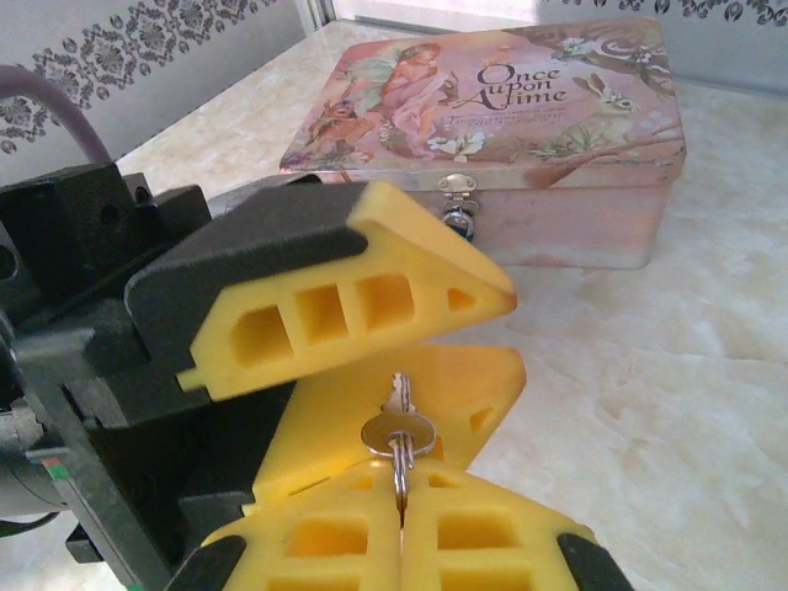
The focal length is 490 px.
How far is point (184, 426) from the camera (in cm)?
10.8
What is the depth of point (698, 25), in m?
0.437
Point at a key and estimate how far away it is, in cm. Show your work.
Location: (400, 436)
Edge pixels: (383, 456), (435, 430)
Size in the image = sqrt((435 - 383)^2 + (456 - 430)^2) = 58 px
Real size ≈ 1.1 cm
Depth = focal length * real size / size in the image = 490 * 1.1 / 58 = 9.3 cm
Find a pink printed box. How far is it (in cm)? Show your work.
Location: (537, 136)
Edge pixels: (312, 172), (683, 138)
Size in the image = sqrt((683 - 312)^2 + (172 - 138)^2) = 373 px
Real size ≈ 21.5 cm
Depth = focal length * real size / size in the image = 490 * 21.5 / 373 = 28.2 cm
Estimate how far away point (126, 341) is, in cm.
7.6
